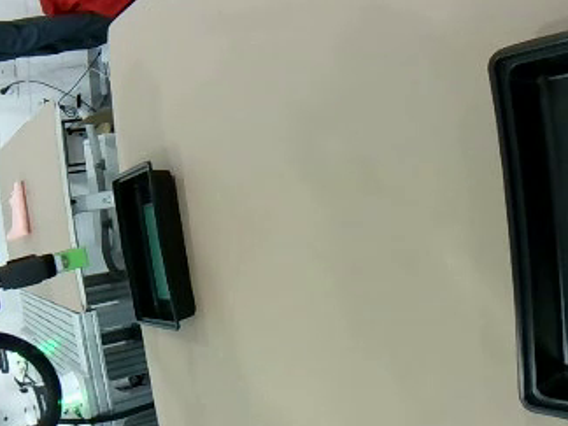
Q1. Tell me how far into the scene the point at (21, 60) sits, measured from the camera. [millimeters] Roughly is fine.
A1. 3128

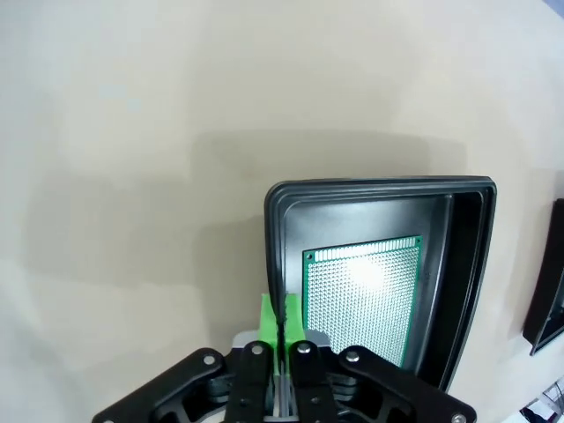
Q2. Tell me how far into the scene the board located at (366, 295) sits, measured from the camera. [millimeters] Roughly is fine.
A2. 173

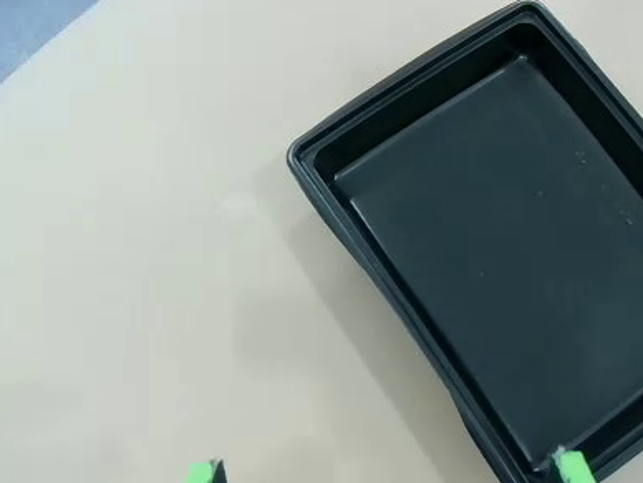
Q3. Tell me how far into the scene the point at (189, 113) sits, measured from the camera. [millimeters] Roughly is fine.
A3. 315

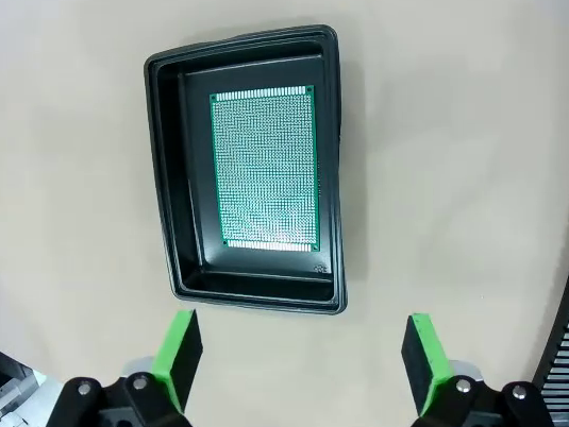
Q4. Tell me how far into the scene the point at (425, 33) sits, measured from the camera. [millimeters] Roughly is fine.
A4. 217

